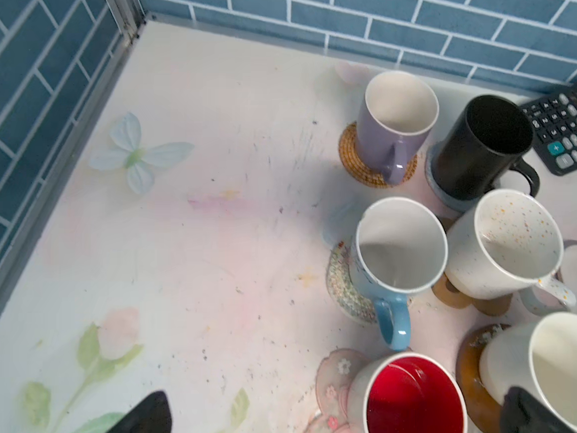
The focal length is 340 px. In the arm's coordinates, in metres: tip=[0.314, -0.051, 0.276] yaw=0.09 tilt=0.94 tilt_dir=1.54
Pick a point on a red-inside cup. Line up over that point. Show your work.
Red-inside cup: pixel (415, 403)
Spot straight below the gripper: (287, 394)
Gap right in the image ≈ 0.125 m
Gap up in the image ≈ -0.008 m
Image right, in the arm's axes = (cos(yaw), sin(yaw)) = (cos(0.09), sin(0.09)) = (0.996, 0.090)
Image up, in the arm's axes = (-sin(yaw), cos(yaw)) = (-0.090, 0.996)
Move = gap right × image right + gap up × image up = 0.125 × (0.996, 0.090) + (-0.008) × (-0.090, 0.996) = (0.125, 0.003) m
Target = tip + move = (0.314, -0.051) + (0.125, 0.003) = (0.439, -0.048) m
Distance to move = √(0.125² + 0.003²) = 0.125 m
Lined up to begin with (within 0.02 m)? 0.125 ≥ 0.02, so no
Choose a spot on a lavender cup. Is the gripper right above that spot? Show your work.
Lavender cup: pixel (402, 109)
Spot straight below the gripper: (287, 394)
Gap right in the image ≈ 0.128 m
Gap up in the image ≈ 0.303 m
Image right, in the arm's axes = (cos(yaw), sin(yaw)) = (cos(0.09), sin(0.09)) = (0.996, 0.090)
Image up, in the arm's axes = (-sin(yaw), cos(yaw)) = (-0.090, 0.996)
Move = gap right × image right + gap up × image up = 0.128 × (0.996, 0.090) + 0.303 × (-0.090, 0.996) = (0.100, 0.313) m
Target = tip + move = (0.314, -0.051) + (0.100, 0.313) = (0.414, 0.262) m
Distance to move = √(0.100² + 0.313²) = 0.329 m
Lined up (within 0.02 m)? 0.329 ≥ 0.02, so no
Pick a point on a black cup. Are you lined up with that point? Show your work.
Black cup: pixel (502, 123)
Spot straight below the gripper: (287, 394)
Gap right in the image ≈ 0.241 m
Gap up in the image ≈ 0.271 m
Image right, in the arm's axes = (cos(yaw), sin(yaw)) = (cos(0.09), sin(0.09)) = (0.996, 0.090)
Image up, in the arm's axes = (-sin(yaw), cos(yaw)) = (-0.090, 0.996)
Move = gap right × image right + gap up × image up = 0.241 × (0.996, 0.090) + 0.271 × (-0.090, 0.996) = (0.216, 0.292) m
Target = tip + move = (0.314, -0.051) + (0.216, 0.292) = (0.530, 0.241) m
Distance to move = √(0.216² + 0.292²) = 0.363 m
Lined up (within 0.02 m)? 0.363 ≥ 0.02, so no
